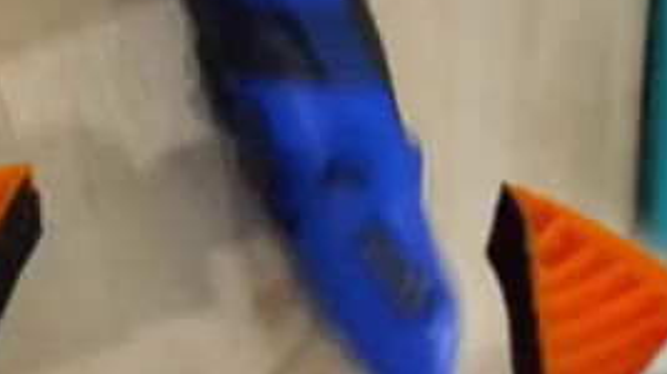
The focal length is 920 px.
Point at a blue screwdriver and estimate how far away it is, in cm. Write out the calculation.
Position in the image: (326, 183)
Endpoints: (244, 176), (398, 110)
Size in pixels = sqrt((398 - 244)^2 + (176 - 110)^2) = 168 px
Physical size ≈ 5.1 cm
Depth = focal length * physical size / size in pixels = 920 * 5.1 / 168 = 27.9 cm
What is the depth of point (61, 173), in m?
0.264
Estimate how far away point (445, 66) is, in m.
0.334
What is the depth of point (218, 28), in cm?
24.6
